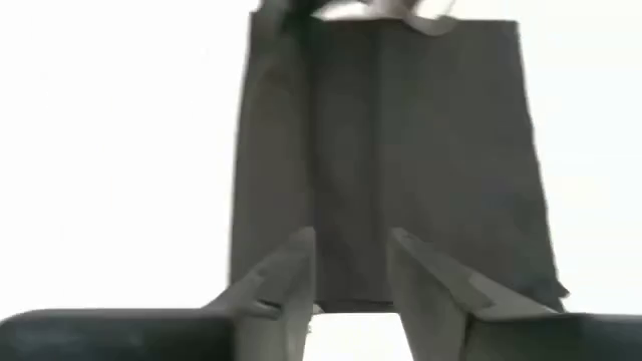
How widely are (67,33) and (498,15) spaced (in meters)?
0.355

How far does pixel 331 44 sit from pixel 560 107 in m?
0.179

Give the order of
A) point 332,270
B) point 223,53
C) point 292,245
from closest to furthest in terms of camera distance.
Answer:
1. point 292,245
2. point 332,270
3. point 223,53

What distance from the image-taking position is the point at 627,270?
20.3cm

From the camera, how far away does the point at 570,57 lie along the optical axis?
0.251m

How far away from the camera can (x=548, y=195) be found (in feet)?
0.720

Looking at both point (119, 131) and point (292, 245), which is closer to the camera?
point (292, 245)

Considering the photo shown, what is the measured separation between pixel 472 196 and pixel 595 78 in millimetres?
140

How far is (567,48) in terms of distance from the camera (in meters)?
0.253

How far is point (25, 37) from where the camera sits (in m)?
0.264

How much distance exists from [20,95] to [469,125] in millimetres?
341

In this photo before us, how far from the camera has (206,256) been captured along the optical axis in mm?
210

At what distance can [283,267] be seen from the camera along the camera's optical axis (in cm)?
7.3

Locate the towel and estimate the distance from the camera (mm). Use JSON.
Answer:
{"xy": [390, 150], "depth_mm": 231}

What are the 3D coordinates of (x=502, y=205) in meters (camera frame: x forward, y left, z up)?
(0.218, -0.121, -0.015)

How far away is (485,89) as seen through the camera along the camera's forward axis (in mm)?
244

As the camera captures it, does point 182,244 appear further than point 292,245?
Yes

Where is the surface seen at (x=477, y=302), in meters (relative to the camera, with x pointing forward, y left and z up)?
(0.060, -0.029, -0.022)
